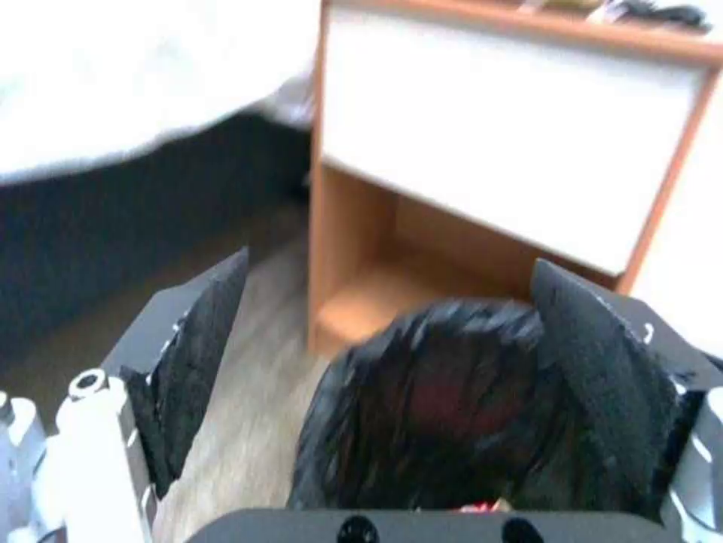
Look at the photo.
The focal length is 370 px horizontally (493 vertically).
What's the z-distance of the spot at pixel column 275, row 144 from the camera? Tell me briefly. Looks like 57.3cm.
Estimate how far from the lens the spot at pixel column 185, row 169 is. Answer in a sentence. The camera is 43.4cm from the spot at pixel column 185, row 169.
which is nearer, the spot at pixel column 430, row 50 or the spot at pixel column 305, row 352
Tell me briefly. Pretty sure it's the spot at pixel column 430, row 50.
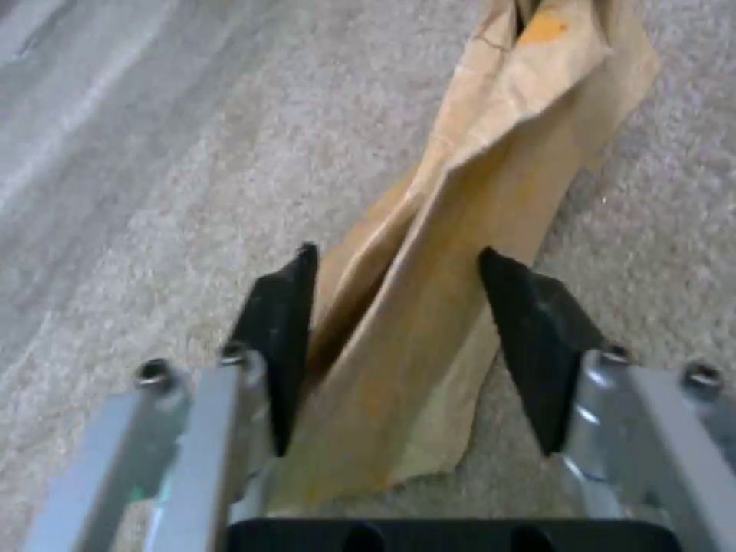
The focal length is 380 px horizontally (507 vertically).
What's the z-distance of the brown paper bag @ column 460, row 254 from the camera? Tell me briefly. Looks like 11.6cm.
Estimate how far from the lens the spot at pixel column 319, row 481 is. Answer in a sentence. The camera is 11.9cm from the spot at pixel column 319, row 481.
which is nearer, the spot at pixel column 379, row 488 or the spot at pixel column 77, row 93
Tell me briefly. Pretty sure it's the spot at pixel column 379, row 488.
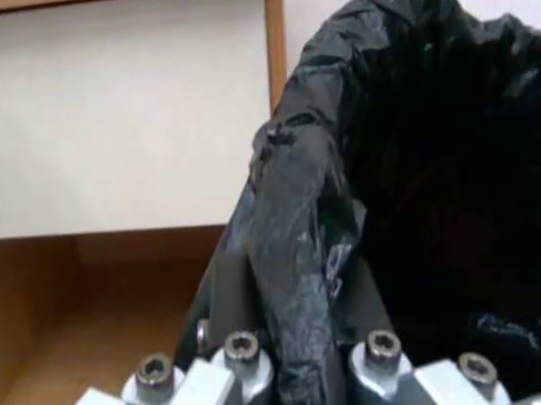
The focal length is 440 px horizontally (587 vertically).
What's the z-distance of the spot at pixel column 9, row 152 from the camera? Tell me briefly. Looks like 35.7cm.
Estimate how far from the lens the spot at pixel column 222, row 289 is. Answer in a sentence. The camera is 10.9cm from the spot at pixel column 222, row 289.
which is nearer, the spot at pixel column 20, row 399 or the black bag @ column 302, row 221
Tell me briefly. Pretty sure it's the black bag @ column 302, row 221.
